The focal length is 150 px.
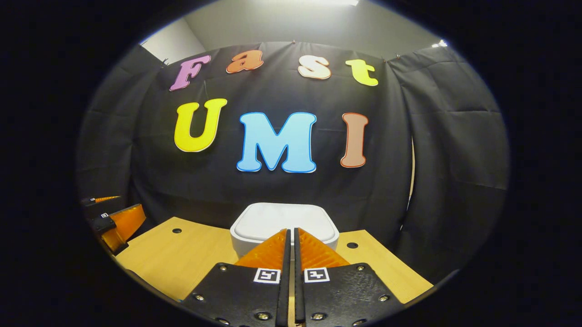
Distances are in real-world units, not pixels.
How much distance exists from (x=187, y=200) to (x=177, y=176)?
14.9 centimetres

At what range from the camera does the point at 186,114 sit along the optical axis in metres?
0.532

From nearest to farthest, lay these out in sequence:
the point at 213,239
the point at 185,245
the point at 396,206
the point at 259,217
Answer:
the point at 259,217
the point at 185,245
the point at 213,239
the point at 396,206

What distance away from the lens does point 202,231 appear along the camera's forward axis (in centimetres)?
52.6

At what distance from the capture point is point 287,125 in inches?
22.45

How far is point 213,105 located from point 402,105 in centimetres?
98.6

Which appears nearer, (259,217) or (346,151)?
(259,217)

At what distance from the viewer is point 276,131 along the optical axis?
0.572 metres

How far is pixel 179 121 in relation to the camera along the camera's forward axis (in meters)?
0.529

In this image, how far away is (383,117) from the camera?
61.5 cm

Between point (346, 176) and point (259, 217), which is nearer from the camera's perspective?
point (259, 217)

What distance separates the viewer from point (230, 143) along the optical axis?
1.882 feet

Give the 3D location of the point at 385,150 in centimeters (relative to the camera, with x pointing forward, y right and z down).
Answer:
(63.2, 47.5, -10.1)

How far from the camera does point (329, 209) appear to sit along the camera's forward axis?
2.122 feet

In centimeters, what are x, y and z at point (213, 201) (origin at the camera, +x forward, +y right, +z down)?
(59.3, -37.8, 18.3)

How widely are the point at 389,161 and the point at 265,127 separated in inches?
24.88

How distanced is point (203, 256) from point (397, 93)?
4.225 feet

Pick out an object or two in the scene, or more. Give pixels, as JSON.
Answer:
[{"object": "garbage bin", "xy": [284, 225]}, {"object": "bench", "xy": [182, 259]}]
